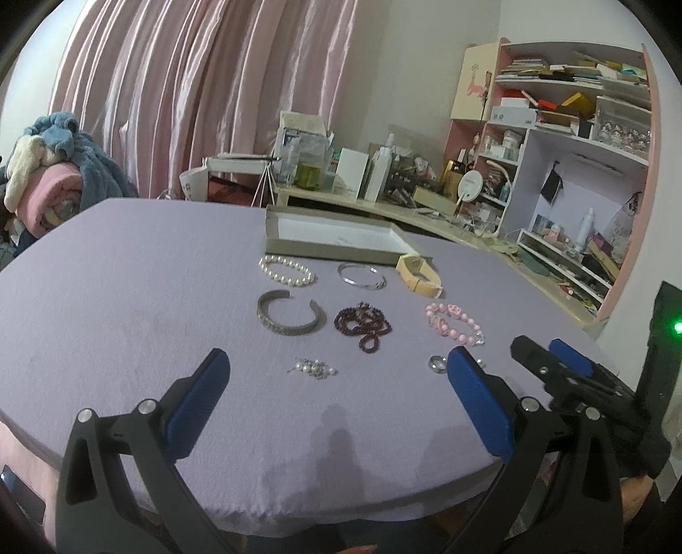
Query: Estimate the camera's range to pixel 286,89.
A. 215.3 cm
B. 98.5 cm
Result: B
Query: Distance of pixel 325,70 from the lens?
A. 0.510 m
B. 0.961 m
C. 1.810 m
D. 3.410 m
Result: B
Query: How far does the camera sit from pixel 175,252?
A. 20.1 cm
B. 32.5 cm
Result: B
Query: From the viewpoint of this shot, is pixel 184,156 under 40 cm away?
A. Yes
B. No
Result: B
